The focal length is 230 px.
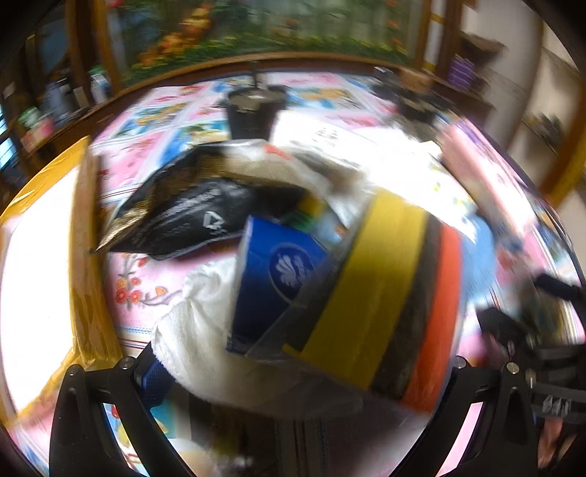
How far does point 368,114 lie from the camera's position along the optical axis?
286 millimetres

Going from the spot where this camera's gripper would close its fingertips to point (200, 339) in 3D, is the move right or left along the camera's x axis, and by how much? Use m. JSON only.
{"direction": "left", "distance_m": 0.034}

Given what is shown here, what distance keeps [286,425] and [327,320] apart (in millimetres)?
70

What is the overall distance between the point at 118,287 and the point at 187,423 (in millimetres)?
105

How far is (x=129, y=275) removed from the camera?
0.133 meters

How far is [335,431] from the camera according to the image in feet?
0.271

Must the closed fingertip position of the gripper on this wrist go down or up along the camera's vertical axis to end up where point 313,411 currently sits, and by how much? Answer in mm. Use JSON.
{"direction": "down", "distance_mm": 29}

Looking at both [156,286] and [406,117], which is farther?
[406,117]

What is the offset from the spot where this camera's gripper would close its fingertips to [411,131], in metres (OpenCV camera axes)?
(0.116, -0.148, 0.046)

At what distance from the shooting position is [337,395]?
7.4cm

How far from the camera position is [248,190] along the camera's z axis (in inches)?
4.40

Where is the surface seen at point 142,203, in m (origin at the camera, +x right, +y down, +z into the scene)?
(-0.083, -0.024, 0.103)

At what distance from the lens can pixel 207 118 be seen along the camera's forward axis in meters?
0.279

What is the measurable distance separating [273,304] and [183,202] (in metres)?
0.074

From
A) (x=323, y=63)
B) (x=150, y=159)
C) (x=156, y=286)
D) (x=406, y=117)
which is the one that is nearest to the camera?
(x=156, y=286)

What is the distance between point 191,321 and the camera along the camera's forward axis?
0.078 metres

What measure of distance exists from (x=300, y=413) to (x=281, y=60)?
129.9 centimetres

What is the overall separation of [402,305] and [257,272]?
5.1cm

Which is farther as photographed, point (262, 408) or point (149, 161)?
point (149, 161)

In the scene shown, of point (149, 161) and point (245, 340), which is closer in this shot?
point (245, 340)

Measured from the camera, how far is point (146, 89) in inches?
32.89

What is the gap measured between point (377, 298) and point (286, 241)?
0.042 m

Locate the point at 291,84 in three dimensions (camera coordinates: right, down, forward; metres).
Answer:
(-0.002, -0.337, 0.377)

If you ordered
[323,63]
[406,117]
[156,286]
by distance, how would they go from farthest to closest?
[323,63] > [406,117] > [156,286]

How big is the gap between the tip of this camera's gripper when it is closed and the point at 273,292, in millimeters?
55

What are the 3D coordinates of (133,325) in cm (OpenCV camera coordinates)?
(-10.2, 5.0, 11.2)

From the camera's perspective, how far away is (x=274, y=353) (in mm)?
71
